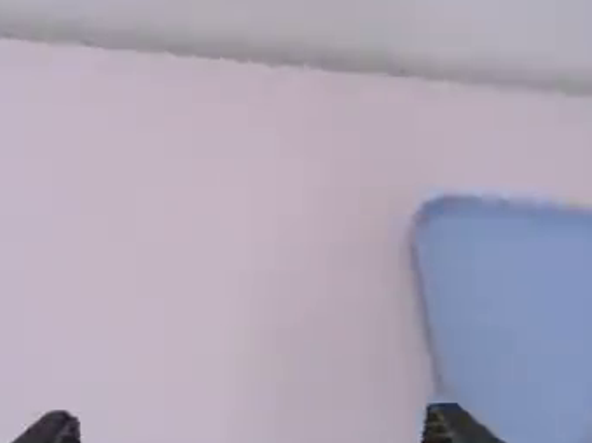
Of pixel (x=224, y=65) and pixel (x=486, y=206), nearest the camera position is pixel (x=486, y=206).
